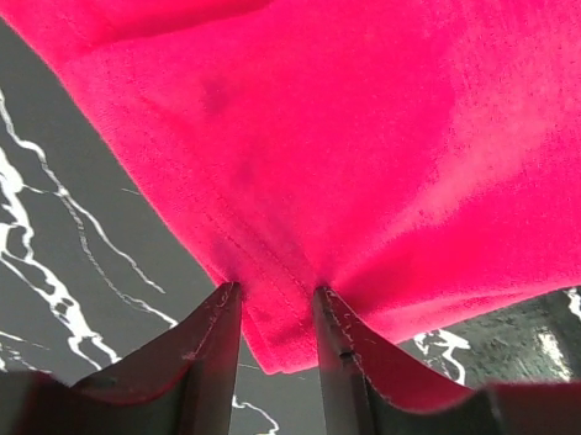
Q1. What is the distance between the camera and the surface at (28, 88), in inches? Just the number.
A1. 5.5

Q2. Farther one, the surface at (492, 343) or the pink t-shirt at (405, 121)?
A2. surface at (492, 343)

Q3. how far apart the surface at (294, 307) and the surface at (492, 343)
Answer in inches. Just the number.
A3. 2.4

